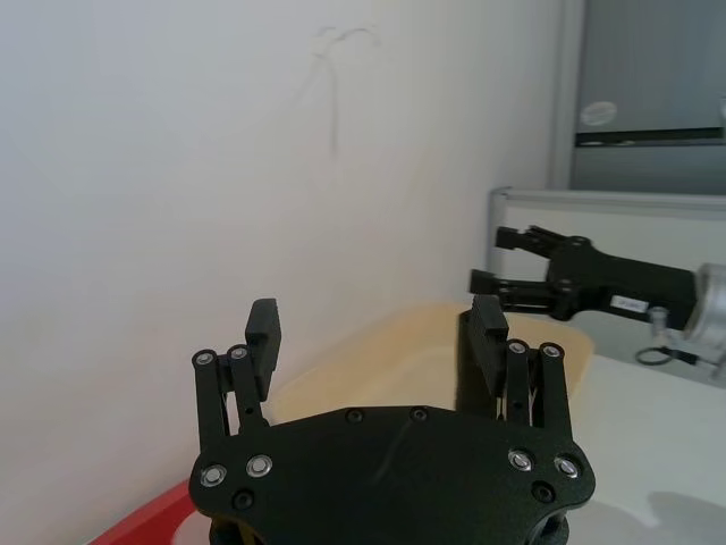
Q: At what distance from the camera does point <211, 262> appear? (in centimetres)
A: Somewhere near 38.2 cm.
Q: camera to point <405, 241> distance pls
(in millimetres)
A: Depth: 600 mm.
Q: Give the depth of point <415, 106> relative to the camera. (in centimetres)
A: Roughly 56.2 cm.
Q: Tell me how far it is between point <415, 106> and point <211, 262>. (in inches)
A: My estimate is 13.2 in.
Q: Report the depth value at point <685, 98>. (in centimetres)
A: Approximately 87.5 cm.
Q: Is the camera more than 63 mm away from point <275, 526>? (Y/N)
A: Y
